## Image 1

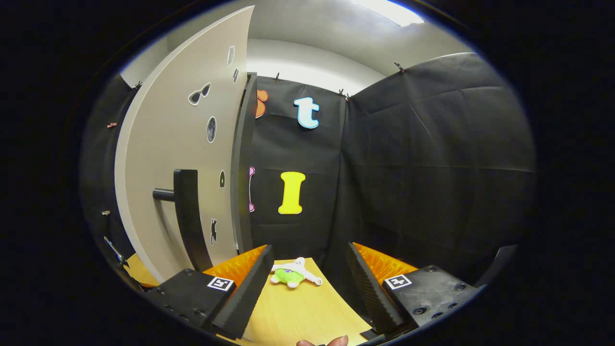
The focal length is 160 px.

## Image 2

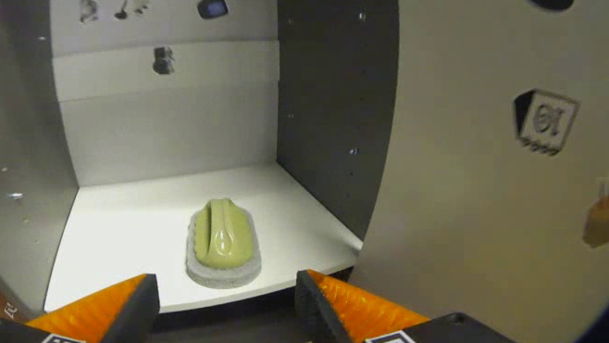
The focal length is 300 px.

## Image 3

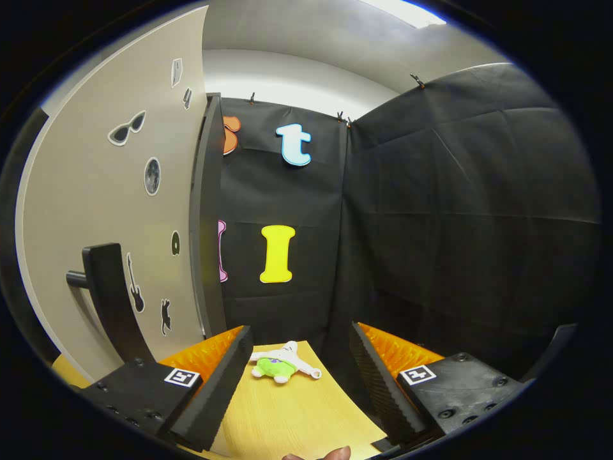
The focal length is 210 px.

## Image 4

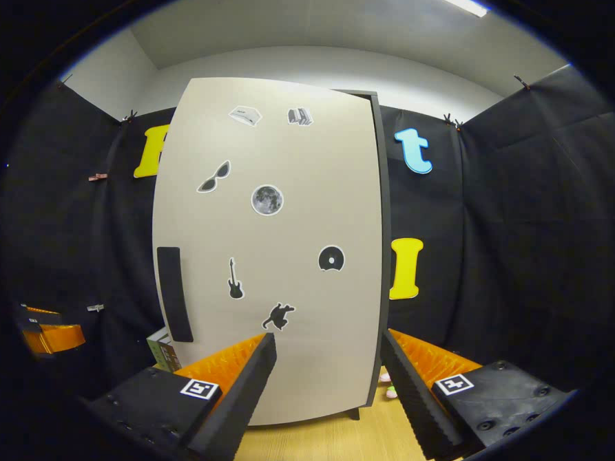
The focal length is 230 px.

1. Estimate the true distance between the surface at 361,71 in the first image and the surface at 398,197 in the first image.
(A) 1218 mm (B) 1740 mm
B
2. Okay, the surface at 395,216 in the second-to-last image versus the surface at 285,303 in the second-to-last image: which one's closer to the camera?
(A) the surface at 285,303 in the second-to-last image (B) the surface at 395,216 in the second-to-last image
B
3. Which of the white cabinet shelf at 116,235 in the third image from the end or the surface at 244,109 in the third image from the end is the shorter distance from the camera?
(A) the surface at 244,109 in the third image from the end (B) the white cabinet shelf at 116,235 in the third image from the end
B
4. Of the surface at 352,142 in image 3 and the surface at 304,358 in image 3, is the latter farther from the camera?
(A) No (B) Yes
A
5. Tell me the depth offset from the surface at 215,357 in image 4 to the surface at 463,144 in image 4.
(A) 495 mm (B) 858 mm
B
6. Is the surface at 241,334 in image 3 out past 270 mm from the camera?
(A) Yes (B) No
B
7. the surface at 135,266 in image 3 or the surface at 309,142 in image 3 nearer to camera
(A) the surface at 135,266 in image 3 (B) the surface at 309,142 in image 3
A
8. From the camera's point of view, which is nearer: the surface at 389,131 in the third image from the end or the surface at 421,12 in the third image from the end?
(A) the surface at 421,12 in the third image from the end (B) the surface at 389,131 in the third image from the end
A
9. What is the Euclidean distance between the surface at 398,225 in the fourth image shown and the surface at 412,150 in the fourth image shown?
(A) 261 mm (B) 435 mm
B
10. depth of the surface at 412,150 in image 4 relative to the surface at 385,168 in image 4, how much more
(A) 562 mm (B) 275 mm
A
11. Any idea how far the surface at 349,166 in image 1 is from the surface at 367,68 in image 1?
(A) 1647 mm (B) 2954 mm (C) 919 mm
A
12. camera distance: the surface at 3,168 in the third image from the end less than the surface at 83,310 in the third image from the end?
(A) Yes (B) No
B
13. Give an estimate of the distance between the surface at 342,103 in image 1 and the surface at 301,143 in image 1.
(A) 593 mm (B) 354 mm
A
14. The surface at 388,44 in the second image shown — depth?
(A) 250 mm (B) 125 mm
A
